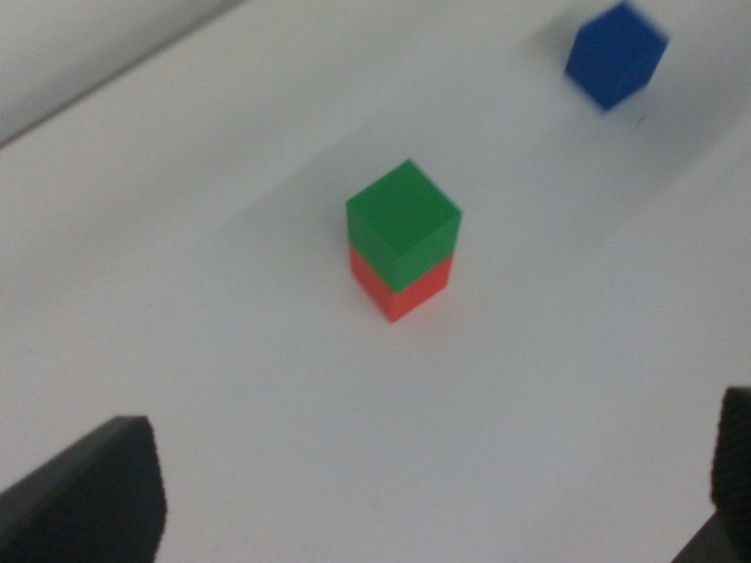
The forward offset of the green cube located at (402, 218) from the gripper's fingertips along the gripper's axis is 31 centimetres.
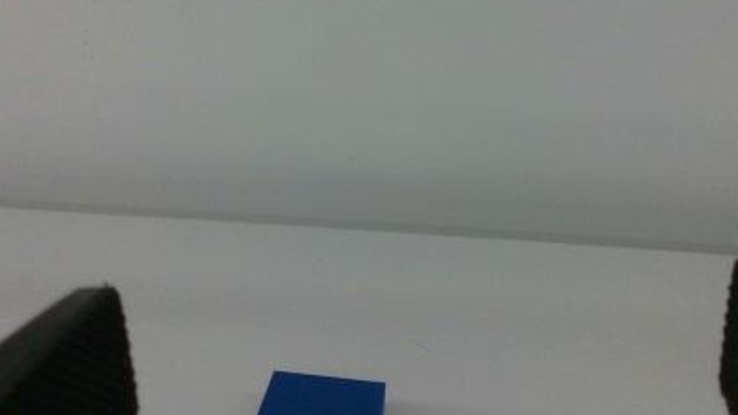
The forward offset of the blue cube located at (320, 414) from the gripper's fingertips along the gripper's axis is 21 centimetres.
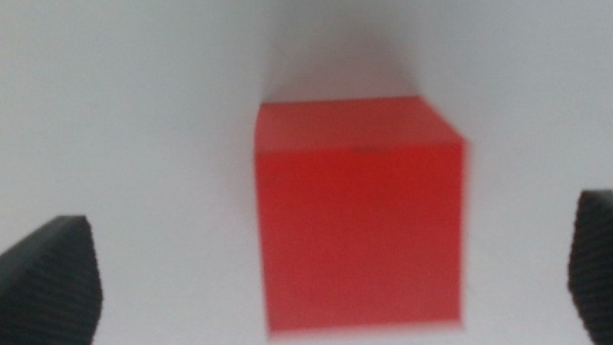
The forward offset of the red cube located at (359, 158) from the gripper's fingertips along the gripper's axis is 3 centimetres.
